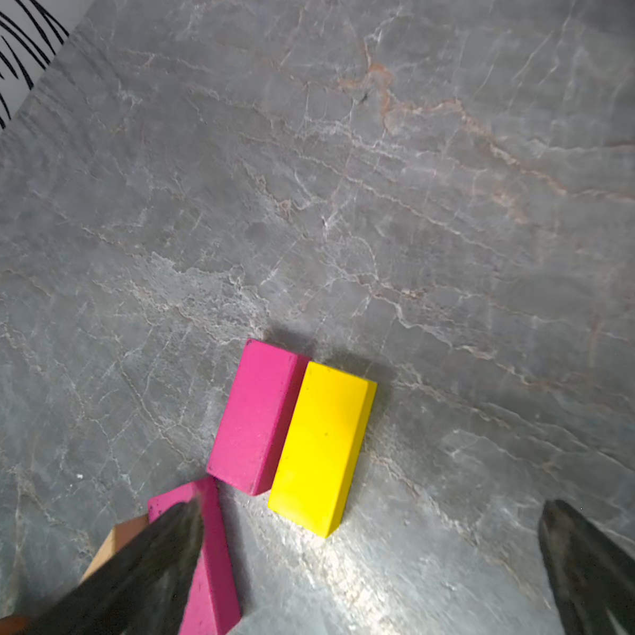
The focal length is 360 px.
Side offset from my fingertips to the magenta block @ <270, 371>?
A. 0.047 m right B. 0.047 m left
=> B
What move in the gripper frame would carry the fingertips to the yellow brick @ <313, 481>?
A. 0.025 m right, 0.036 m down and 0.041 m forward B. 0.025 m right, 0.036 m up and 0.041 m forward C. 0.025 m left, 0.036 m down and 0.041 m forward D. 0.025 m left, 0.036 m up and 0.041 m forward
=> C
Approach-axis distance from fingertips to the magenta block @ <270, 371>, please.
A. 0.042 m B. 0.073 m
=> B
